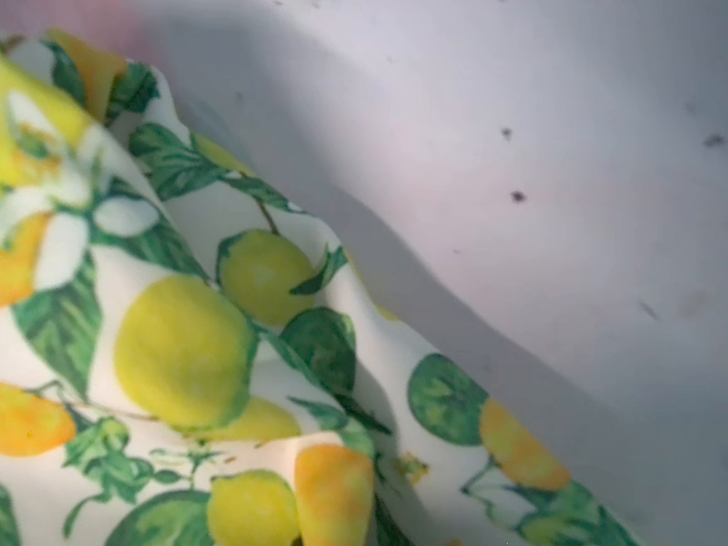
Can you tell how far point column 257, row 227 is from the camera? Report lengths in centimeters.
Close to 9.6 cm.
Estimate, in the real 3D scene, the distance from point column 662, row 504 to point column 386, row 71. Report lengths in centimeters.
Best guess: 11.7 cm.
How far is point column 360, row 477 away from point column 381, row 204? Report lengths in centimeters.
It's about 6.0 cm.
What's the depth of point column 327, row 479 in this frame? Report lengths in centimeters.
7.6 cm.
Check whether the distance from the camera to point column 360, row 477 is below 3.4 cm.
no
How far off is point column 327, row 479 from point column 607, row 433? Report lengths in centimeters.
Roughly 7.0 cm in a straight line.
